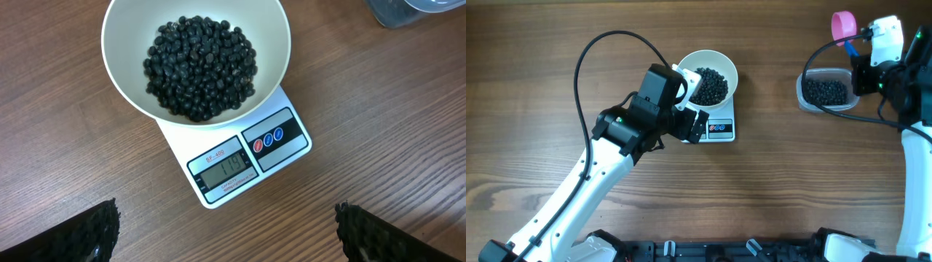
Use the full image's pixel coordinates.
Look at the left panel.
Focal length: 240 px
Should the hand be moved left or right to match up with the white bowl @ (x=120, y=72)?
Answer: left
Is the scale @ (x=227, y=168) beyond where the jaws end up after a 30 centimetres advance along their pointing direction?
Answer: no
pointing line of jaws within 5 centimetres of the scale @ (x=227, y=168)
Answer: no
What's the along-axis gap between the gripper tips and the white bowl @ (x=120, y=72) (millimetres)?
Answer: 145
